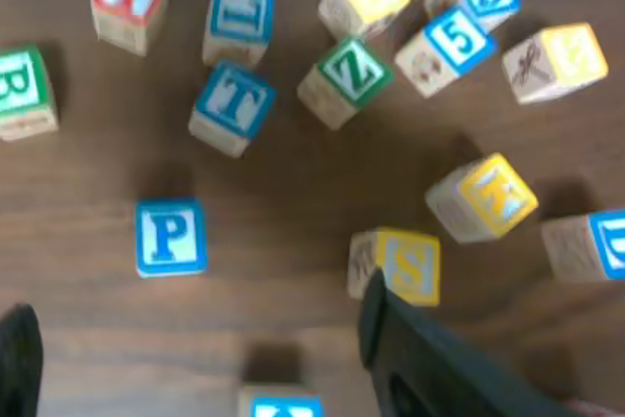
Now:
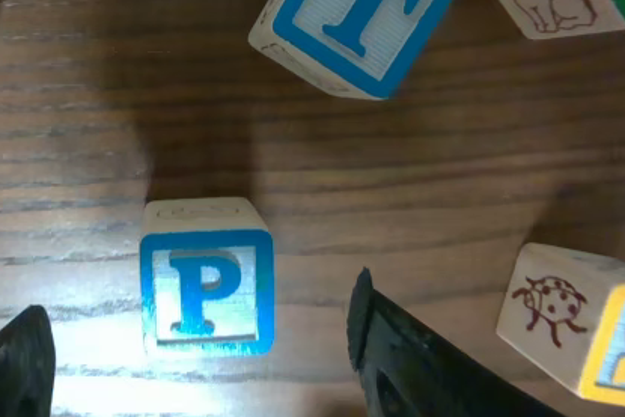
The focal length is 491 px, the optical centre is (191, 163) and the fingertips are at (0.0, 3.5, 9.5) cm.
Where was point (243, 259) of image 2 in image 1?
[188, 218]
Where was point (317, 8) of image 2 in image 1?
[214, 101]
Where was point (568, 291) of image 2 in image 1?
[367, 248]
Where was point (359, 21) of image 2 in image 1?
[234, 107]
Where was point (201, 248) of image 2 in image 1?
[166, 213]
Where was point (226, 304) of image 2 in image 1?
[180, 244]
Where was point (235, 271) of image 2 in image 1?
[184, 225]
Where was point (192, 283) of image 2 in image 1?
[162, 231]
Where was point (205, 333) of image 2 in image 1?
[169, 260]
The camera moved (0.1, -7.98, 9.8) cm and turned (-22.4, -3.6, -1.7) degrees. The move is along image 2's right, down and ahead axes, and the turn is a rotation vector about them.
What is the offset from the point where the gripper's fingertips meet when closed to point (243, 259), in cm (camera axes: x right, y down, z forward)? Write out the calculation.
Same point in image 1: (188, 218)
Lens distortion: small
With the camera's turn undone = (188, 218) rotated by (22.4, 3.6, 1.7) degrees = (221, 22)
Shift in y = 22 − 259 = -237 px
Pixels from centre = 22 − 163 = -141 px
Depth = (focal length × move down − pixels from centre × move ahead) / shift = (491 × (-7.98) − (-141) × 9.8) / (-237) = (-3918.18 − (-1381.8)) / (-237) = -2536.38 / (-237) = 10.7 cm
Right of the camera = (x − centre x) × depth / focal length = (243 − 191) × 10.7 / 491 = 1.1 cm
Down from the camera = (y − centre y) × depth / focal length = (259 − 163) × 10.7 / 491 = 2.1 cm
From the fingertips = (right, down, depth) − fingertips = (1.1, 2.1, 10.7) − (0.0, 3.5, 9.5) = (1.1, -1.4, 1.2) cm
Between the fingers? no
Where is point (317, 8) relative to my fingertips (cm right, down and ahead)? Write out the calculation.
Same point in image 1: (214, 101)
Lens distortion: small
With the camera's turn undone = (214, 101) rotated by (22.4, 3.6, 1.7) degrees = (256, -116)
Shift in y = -116 − 8 = -124 px
Pixels from centre = -116 − 163 = -279 px
Depth = (focal length × move down − pixels from centre × move ahead) / shift = (491 × (-7.98) − (-279) × 9.8) / (-124) = (-3918.18 − (-2734.2)) / (-124) = -1183.98 / (-124) = 9.5 cm
Right of the camera = (x − centre x) × depth / focal length = (317 − 191) × 9.5 / 491 = 2.4 cm
Down from the camera = (y − centre y) × depth / focal length = (8 − 163) × 9.5 / 491 = -3.0 cm
From the fingertips = (right, down, depth) − fingertips = (2.4, -3.0, 9.5) − (0.0, 3.5, 9.5) = (2.4, -6.5, 0.0) cm
Between the fingers? no
